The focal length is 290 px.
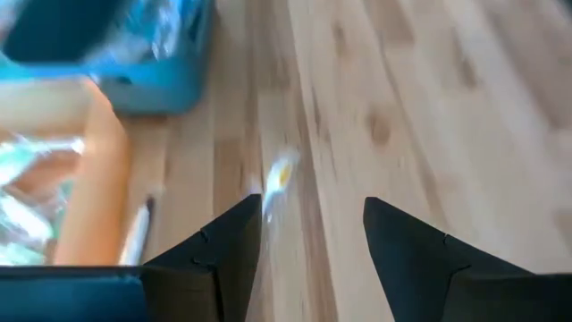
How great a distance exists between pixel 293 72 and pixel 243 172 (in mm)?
123

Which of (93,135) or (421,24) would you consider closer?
(93,135)

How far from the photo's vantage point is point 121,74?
0.695 feet

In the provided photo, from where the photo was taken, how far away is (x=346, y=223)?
23.4 centimetres

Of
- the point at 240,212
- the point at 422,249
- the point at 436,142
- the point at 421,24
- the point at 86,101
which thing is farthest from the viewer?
the point at 421,24

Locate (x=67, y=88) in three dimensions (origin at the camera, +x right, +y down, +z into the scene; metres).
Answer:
(-0.169, -0.057, 0.220)

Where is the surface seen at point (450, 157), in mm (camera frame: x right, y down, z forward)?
(145, -5, 256)

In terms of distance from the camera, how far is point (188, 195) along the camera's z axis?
0.812 ft

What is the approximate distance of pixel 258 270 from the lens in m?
0.220

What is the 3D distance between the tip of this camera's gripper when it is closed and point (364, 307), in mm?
137

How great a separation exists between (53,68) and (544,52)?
1.506 ft

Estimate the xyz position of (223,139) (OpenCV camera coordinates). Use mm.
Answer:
(-60, -23, 270)

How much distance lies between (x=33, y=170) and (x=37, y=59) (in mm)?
94

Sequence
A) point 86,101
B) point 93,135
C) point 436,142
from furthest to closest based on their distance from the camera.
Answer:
point 436,142
point 86,101
point 93,135

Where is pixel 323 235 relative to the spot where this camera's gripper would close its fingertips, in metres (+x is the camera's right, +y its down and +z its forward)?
(0.019, 0.038, 0.120)

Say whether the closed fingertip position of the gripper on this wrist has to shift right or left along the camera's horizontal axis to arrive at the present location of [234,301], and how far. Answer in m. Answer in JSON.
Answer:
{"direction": "left", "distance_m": 0.023}

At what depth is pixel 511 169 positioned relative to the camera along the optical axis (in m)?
0.250

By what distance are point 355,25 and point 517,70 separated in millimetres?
176

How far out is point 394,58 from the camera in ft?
1.009

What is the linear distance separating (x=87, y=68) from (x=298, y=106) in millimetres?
175

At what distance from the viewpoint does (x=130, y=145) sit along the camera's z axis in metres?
0.263

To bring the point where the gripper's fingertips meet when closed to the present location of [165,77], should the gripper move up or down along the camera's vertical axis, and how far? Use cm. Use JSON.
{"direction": "up", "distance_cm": 8.6}

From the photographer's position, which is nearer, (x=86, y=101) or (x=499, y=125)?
(x=86, y=101)

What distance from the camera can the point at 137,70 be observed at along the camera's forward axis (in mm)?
210

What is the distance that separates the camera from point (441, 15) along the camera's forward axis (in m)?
0.334

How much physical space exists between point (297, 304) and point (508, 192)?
0.197 m

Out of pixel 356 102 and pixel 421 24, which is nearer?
pixel 356 102
